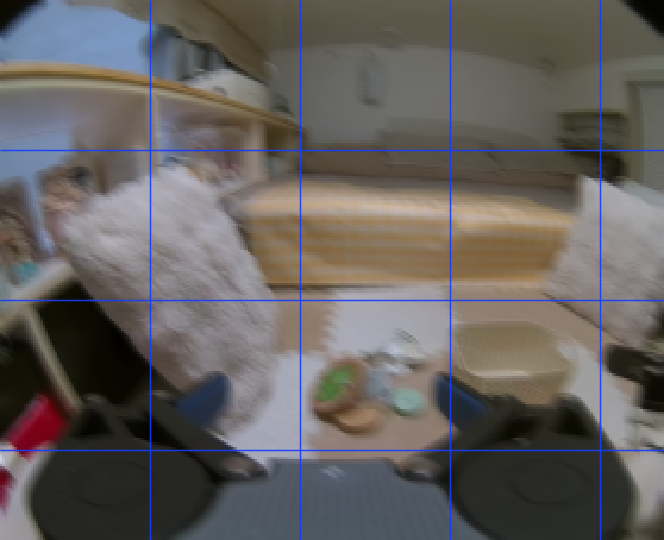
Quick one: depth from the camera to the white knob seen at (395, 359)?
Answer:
0.495 m
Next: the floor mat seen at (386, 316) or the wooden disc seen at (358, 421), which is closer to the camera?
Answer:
the wooden disc
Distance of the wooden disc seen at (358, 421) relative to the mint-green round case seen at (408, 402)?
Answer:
0.082 m
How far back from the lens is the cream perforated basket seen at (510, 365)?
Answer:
0.465 m
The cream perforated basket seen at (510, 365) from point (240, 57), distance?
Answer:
1.889 m
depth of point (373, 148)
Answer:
1.717 m
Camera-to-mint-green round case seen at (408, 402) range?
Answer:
0.426 m
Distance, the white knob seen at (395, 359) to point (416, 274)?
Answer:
0.348 m
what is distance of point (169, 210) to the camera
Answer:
0.357 m
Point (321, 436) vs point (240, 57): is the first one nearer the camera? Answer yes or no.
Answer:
yes
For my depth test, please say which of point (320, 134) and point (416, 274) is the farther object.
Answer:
point (320, 134)
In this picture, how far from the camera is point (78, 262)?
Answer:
0.238 m
